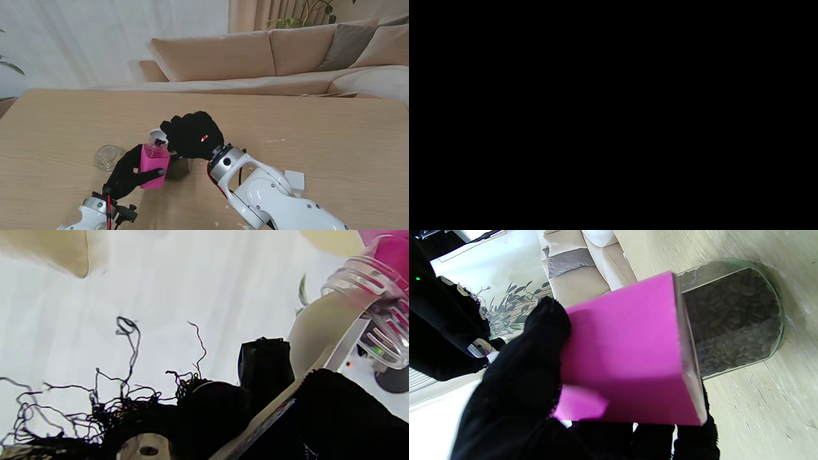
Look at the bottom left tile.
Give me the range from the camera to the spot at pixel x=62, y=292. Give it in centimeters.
45.2cm
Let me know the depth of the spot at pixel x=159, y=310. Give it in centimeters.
57.6cm
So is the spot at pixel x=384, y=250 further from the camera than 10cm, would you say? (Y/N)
Y
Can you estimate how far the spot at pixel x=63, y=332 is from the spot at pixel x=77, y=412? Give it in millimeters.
132mm
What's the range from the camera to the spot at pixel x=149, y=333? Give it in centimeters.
57.6cm
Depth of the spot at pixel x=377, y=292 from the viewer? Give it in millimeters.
151mm
